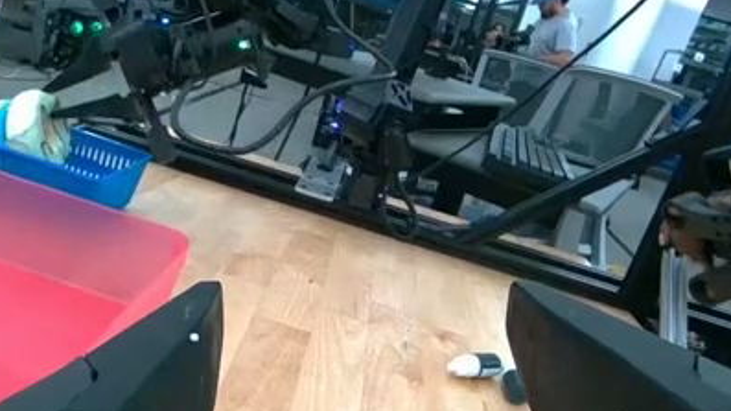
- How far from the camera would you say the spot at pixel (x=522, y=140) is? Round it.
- 1.20 meters
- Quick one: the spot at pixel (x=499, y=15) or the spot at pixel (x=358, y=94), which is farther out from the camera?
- the spot at pixel (x=499, y=15)
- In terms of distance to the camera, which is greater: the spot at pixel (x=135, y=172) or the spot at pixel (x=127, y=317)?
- the spot at pixel (x=135, y=172)
